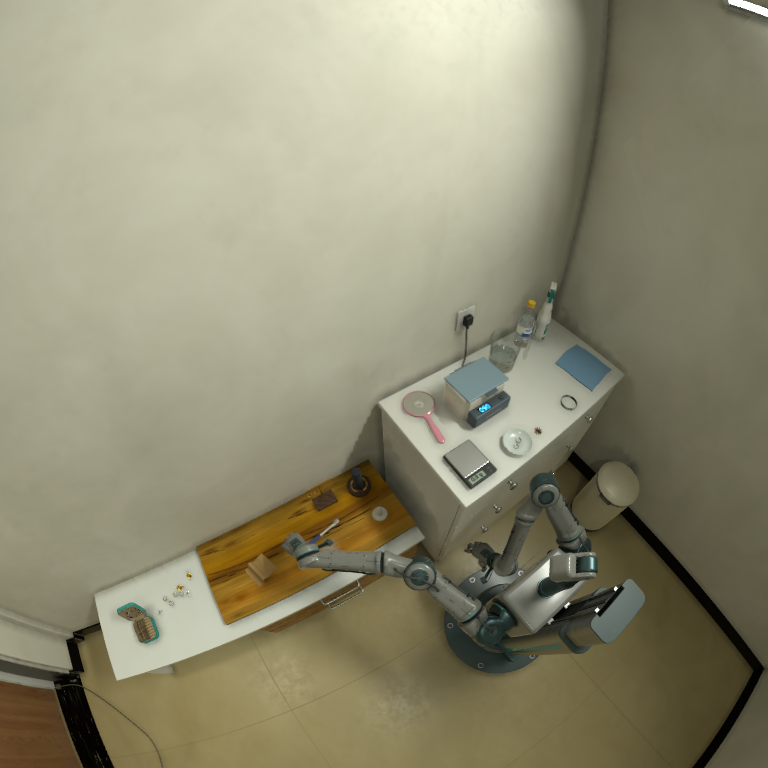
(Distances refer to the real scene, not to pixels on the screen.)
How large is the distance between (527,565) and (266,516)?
4.167 ft

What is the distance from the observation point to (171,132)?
421mm

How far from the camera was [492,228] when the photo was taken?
1.01 meters

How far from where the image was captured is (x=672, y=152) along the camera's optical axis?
73.3 centimetres

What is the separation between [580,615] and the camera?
683 millimetres

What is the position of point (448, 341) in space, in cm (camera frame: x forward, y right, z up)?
(126.8, 23.5, 15.5)

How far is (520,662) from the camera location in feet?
3.79

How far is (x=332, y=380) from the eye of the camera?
1059 mm

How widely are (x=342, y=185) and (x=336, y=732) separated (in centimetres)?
198.1

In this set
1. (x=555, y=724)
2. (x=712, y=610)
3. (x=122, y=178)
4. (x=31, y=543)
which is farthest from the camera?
(x=712, y=610)

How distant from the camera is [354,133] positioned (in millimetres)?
607

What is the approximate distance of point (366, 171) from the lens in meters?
0.68

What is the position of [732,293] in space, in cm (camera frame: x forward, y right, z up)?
(76.9, 120.5, 31.3)

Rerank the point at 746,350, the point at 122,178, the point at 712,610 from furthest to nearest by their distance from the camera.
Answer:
the point at 712,610, the point at 746,350, the point at 122,178

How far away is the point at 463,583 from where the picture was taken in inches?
57.03

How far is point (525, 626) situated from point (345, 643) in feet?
2.97

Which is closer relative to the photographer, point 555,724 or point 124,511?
point 124,511

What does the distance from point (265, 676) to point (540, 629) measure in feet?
4.03

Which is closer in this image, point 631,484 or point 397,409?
point 397,409

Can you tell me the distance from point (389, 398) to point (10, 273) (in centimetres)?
115.9

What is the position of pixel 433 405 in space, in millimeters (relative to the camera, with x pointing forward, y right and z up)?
(1206, 170, -74)

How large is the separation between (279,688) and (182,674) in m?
0.52

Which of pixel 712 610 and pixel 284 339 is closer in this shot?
pixel 284 339
